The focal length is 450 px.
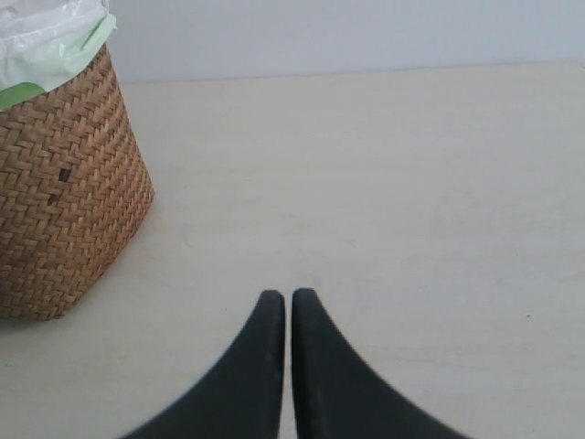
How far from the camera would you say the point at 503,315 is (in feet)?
1.029

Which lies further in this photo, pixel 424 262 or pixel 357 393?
pixel 424 262

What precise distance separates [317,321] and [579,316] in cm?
29.0

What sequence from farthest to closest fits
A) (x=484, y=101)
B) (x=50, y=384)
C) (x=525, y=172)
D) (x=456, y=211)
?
(x=484, y=101) → (x=525, y=172) → (x=456, y=211) → (x=50, y=384)

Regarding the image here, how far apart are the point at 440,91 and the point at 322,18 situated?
0.183 m

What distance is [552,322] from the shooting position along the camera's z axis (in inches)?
12.10

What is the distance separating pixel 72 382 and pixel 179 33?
1.573 ft

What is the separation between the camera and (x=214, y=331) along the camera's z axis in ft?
1.046

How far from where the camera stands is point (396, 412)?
65 millimetres

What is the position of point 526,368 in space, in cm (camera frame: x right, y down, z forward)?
(14.6, 10.4, 28.2)

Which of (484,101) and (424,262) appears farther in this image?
(484,101)

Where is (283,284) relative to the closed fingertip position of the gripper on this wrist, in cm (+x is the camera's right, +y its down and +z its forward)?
(-0.5, 3.3, 22.8)

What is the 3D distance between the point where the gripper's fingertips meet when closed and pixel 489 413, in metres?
0.204

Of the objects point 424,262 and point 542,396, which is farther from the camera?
point 424,262

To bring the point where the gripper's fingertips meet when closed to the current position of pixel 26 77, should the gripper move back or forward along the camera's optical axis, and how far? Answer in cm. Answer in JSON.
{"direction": "forward", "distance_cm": 12.5}

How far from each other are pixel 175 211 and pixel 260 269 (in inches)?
4.56

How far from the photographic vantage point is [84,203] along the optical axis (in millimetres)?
311

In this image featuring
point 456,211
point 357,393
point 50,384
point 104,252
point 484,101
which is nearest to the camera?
point 357,393

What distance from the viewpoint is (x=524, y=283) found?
0.335m

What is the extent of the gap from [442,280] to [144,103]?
1.511 feet

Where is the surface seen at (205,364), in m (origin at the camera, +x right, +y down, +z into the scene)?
(-0.057, 0.108, 0.299)

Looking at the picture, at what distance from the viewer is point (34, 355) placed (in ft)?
1.028

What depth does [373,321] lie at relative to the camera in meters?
0.316

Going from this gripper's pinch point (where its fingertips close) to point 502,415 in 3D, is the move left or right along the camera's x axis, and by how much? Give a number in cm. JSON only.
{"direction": "right", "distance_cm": 12.2}

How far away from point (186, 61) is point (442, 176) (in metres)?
0.403

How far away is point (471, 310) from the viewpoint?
31.9 cm

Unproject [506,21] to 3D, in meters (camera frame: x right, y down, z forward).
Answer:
(0.284, -0.236, 0.599)
